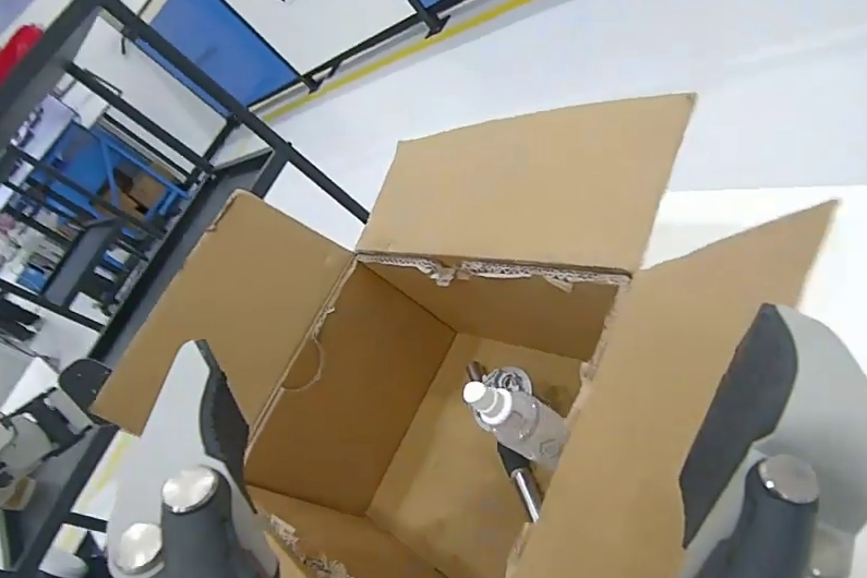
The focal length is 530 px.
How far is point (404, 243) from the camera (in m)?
0.436
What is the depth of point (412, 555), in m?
0.461
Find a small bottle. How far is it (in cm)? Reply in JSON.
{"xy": [531, 429], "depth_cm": 41.6}
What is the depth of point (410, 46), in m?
3.187
